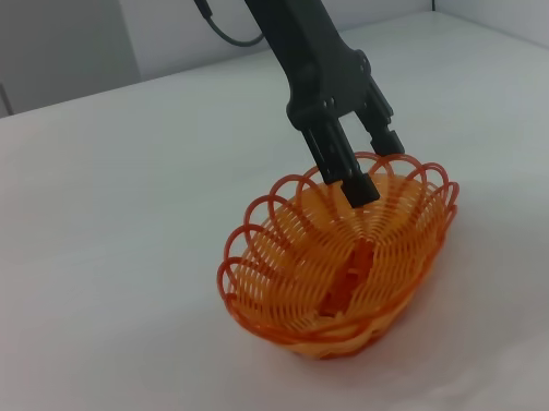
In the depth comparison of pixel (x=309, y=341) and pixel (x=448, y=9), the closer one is pixel (x=309, y=341).
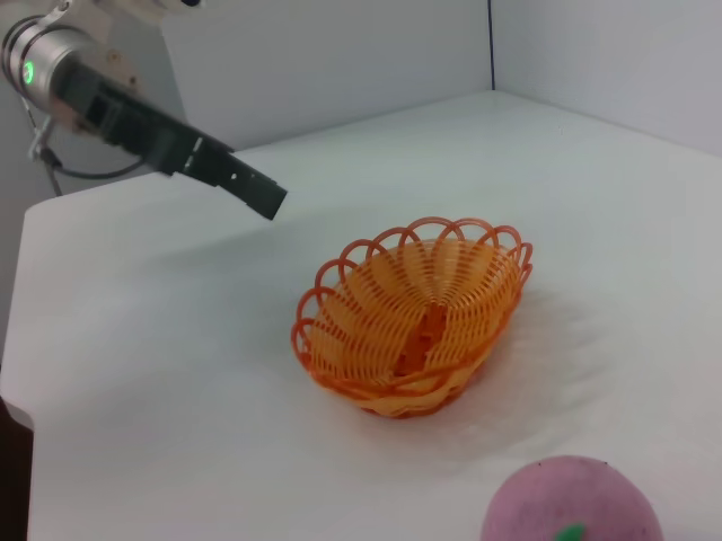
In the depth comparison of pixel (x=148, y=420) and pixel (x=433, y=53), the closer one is pixel (x=148, y=420).
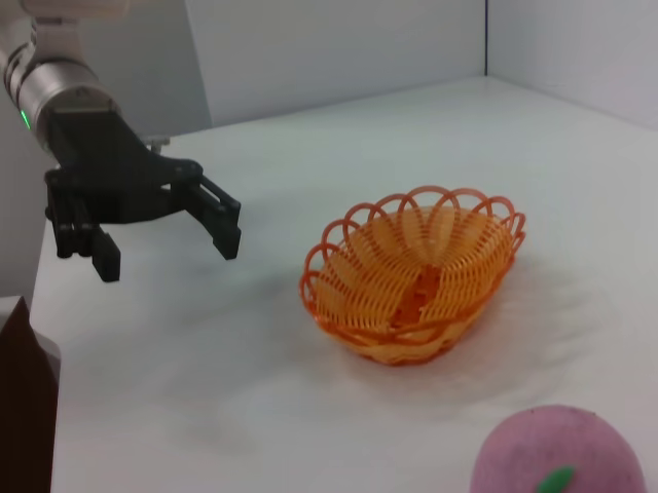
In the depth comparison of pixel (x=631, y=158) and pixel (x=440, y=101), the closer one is pixel (x=631, y=158).
